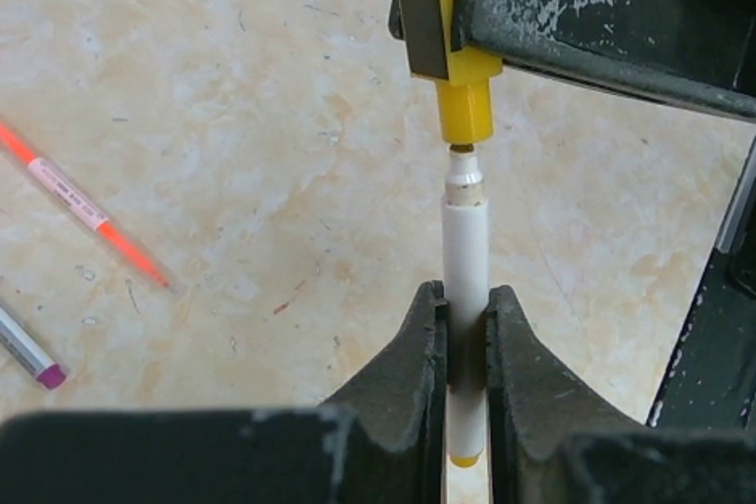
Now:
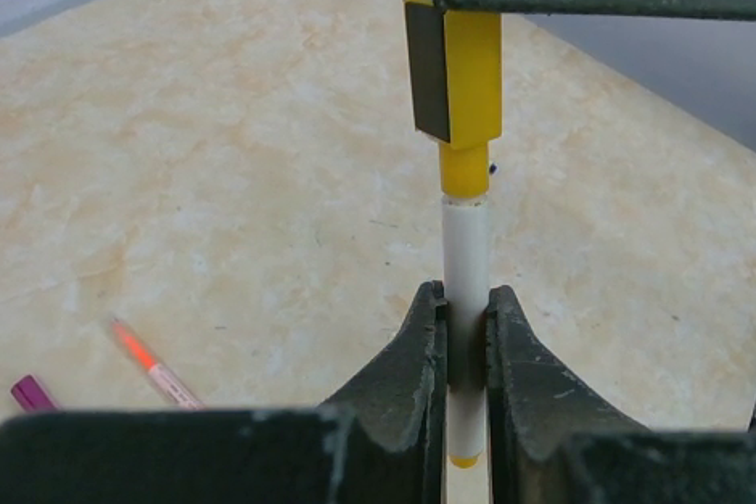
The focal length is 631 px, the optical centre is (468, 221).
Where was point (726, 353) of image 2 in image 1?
[693, 181]
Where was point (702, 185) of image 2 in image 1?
hidden
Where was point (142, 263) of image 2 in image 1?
[10, 34]
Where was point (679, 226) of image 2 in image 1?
hidden
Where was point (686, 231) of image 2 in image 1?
hidden
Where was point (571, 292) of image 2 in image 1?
[536, 105]
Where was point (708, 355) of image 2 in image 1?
[675, 182]
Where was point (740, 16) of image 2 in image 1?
moved
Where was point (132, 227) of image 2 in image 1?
out of view
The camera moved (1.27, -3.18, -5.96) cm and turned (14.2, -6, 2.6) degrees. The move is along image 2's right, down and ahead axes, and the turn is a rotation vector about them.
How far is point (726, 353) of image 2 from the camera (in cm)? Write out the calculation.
In image 1: (693, 181)
Lens distortion: small
Without the rotation = (693, 181) rotated by (-14.2, 6, -2.6) degrees = (776, 328)
Shift in x = 776 - 726 = 50 px
Pixels from centre = 776 - 468 = 308 px
Depth = (focal length * move right - pixels from centre * move ahead) / shift = (631 * 1.27 - 308 * (-5.96)) / 50 = (801.37 - (-1835.68)) / 50 = 2637.05 / 50 = 52.7 cm
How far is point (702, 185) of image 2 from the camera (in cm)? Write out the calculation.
In image 1: hidden, so can't triangulate
Estimated depth ~ 65.5 cm
